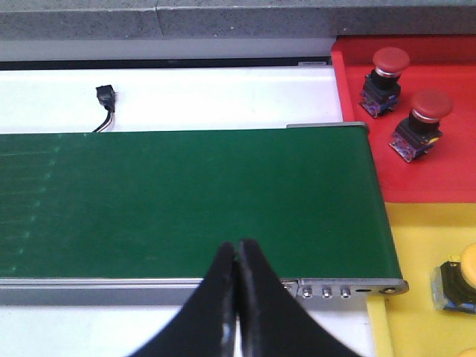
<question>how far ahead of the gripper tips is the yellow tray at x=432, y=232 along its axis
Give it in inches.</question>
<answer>Still 9 in.</answer>
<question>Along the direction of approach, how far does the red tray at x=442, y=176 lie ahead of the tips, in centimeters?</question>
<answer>Around 27 cm forward.</answer>
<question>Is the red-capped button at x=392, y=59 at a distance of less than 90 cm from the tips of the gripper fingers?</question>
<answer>Yes</answer>
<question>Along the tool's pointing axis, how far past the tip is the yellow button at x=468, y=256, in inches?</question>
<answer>About 5 in.</answer>
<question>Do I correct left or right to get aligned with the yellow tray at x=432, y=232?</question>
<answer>Confirmed: right.</answer>
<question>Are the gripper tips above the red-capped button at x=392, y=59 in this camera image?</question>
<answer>No.</answer>
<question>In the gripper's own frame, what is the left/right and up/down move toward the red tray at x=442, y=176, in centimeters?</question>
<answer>The alignment correction needed for the red tray at x=442, y=176 in the end effector's frame is 22 cm to the right and 7 cm down.</answer>
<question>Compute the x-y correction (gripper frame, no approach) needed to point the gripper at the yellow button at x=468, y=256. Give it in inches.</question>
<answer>You'd move 7 in to the right and 3 in down.</answer>
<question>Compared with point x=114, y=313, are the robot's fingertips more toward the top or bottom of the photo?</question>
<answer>The robot's fingertips are closer to the top edge than point x=114, y=313.</answer>
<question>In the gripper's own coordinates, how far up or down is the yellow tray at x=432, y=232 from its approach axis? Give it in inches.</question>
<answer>The TCP, moving up or down in the end effector's frame to center on the yellow tray at x=432, y=232, needs to go 4 in down.</answer>
